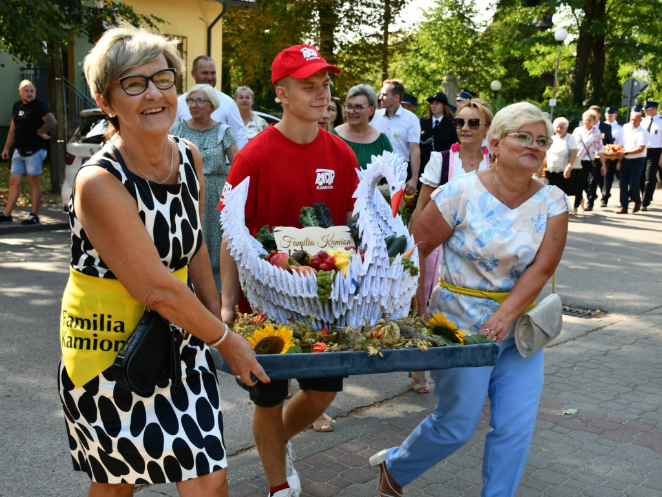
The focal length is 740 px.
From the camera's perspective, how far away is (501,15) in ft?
127

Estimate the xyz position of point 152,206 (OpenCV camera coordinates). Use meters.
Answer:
(-0.58, -0.14, 2.42)

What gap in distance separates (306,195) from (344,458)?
1652mm

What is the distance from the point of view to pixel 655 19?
112 ft

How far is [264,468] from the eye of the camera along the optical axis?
11.9 ft

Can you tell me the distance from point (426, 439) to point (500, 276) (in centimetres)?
83

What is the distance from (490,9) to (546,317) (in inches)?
1525

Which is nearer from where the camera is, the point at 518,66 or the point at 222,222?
the point at 222,222

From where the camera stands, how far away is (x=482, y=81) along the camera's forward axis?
3950 centimetres

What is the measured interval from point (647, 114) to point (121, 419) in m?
18.7

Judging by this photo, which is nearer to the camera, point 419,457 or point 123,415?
point 123,415

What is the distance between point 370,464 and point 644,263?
8442mm

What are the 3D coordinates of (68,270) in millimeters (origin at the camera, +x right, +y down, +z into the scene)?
(-3174, 262, 8984)

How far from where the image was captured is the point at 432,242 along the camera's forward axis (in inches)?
141

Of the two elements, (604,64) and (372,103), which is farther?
(604,64)

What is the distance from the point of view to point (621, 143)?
18.4m

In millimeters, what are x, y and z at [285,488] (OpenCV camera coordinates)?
(-219, 1150, 3570)

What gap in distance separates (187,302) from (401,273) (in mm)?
953

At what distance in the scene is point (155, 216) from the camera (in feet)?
7.94

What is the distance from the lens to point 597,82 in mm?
33938

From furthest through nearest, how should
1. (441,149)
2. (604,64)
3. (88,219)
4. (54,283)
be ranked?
(604,64)
(441,149)
(54,283)
(88,219)

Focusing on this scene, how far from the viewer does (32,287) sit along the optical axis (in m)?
8.05

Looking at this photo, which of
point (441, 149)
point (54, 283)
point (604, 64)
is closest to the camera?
point (54, 283)
